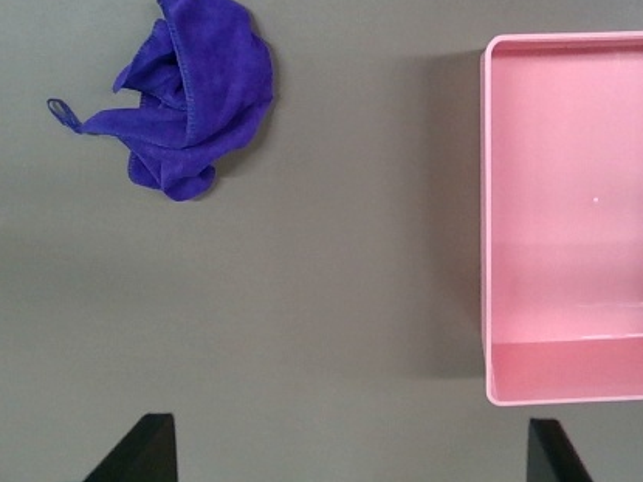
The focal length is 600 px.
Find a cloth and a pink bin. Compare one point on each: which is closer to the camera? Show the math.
Cloth: at (202, 68), depth ≈ 51.8 cm
Pink bin: at (632, 146), depth ≈ 57.9 cm
Depths: 51.8 < 57.9
Closer to the camera: cloth
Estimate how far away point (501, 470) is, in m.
0.676
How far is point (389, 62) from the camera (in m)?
0.561
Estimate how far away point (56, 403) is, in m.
0.652
